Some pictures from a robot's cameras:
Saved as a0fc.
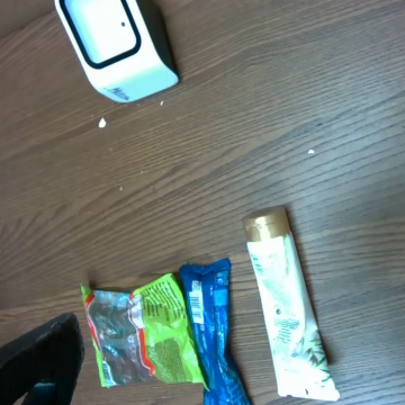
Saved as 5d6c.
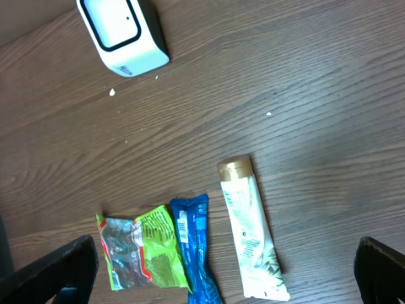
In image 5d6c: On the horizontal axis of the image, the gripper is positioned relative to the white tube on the left.
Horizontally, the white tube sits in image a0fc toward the right.
